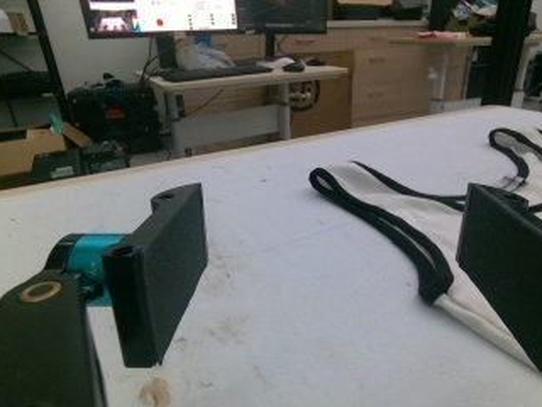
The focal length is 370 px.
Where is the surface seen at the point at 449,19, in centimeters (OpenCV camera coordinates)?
(112.6, -115.9, 221.3)

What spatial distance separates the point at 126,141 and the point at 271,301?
2357mm

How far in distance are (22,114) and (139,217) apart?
2855 millimetres

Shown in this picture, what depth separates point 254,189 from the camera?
1.115 ft

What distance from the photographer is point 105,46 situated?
8.110ft

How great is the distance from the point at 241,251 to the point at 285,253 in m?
0.029

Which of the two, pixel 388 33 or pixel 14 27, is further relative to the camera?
pixel 14 27

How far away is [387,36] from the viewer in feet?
7.192

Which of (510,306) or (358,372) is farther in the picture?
(358,372)

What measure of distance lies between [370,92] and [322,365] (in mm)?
2334

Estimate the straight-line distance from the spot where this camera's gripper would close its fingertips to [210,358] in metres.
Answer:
0.097

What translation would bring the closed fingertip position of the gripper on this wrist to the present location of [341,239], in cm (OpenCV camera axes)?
(3.0, 1.9, 14.1)

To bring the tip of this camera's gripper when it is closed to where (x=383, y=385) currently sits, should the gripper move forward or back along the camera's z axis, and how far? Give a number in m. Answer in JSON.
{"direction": "forward", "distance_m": 0.037}

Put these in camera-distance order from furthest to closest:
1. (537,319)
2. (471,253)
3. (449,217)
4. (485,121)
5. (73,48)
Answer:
(73,48) → (485,121) → (449,217) → (471,253) → (537,319)

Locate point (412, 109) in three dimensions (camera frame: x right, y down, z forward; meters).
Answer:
(0.973, -0.646, 2.446)

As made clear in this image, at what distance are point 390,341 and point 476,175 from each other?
0.250 m

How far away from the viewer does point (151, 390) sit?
0.508 feet

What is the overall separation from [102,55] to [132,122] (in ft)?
1.875

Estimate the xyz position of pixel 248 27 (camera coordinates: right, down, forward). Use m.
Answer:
(-0.088, -0.695, 1.457)

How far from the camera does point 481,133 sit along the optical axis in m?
0.483

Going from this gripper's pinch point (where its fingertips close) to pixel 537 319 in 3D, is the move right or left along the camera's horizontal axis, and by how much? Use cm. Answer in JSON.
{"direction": "right", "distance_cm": 3.6}

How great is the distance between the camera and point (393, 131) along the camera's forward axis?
501 mm

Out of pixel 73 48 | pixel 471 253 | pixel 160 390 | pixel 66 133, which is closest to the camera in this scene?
pixel 471 253

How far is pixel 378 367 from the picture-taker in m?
0.157

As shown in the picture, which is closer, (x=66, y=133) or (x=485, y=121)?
(x=485, y=121)

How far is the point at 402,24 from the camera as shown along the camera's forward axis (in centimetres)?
220.0

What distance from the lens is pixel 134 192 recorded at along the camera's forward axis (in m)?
0.346
